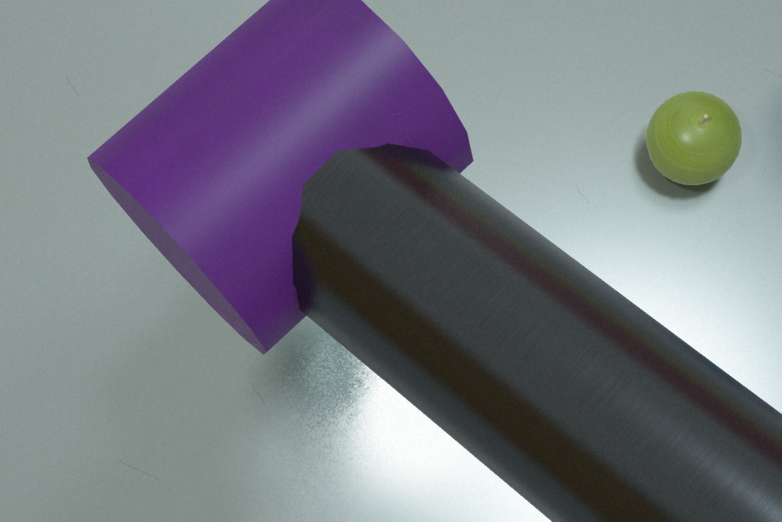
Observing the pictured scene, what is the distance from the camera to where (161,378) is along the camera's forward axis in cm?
87.9

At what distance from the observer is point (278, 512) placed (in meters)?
0.85

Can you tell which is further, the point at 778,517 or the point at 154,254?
the point at 154,254

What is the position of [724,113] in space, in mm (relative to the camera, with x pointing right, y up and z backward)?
(211, 93, -868)

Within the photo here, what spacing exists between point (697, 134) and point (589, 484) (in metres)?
0.53

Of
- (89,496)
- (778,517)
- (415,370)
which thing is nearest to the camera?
(778,517)

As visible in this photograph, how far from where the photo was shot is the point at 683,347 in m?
0.38

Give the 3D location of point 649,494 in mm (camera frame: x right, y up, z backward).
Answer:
(68, -61, -359)

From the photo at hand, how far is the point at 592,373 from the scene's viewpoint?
37.0 cm

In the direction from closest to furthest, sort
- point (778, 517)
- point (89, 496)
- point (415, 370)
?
point (778, 517) < point (415, 370) < point (89, 496)

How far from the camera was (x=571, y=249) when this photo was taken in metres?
0.90

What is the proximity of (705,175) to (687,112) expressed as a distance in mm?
42

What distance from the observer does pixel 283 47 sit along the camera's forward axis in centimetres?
41.5

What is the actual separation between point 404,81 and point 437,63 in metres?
0.53

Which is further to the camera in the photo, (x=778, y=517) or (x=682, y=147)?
(x=682, y=147)

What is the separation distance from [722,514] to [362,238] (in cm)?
12.6

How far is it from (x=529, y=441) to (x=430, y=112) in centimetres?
10.7

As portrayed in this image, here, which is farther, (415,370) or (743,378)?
(743,378)

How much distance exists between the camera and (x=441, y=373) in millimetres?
388

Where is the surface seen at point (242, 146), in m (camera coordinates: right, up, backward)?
(-0.044, 0.034, -0.403)

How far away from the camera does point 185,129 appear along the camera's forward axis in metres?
0.41

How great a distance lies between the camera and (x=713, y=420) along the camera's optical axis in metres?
0.36
